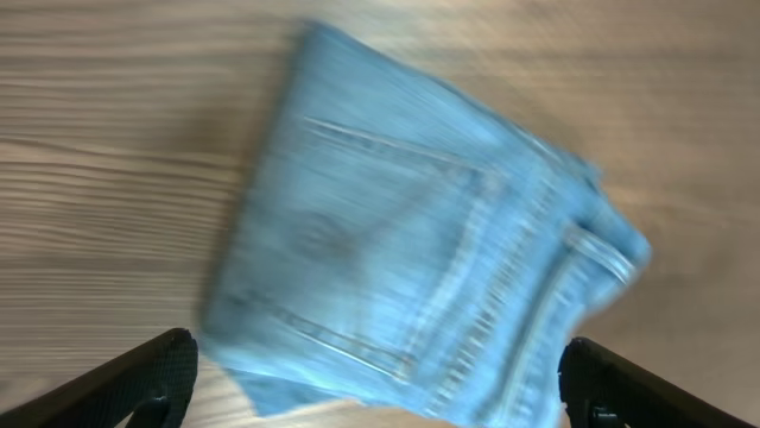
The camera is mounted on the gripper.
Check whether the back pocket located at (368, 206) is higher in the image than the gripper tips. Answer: yes
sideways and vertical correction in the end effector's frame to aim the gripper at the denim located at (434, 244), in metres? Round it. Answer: right 0.03 metres / down 0.05 metres
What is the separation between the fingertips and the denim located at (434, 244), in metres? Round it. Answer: about 0.15 metres
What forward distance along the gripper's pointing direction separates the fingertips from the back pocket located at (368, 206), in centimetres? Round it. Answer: about 13 centimetres
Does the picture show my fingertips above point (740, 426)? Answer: yes
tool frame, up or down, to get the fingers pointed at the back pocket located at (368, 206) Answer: down
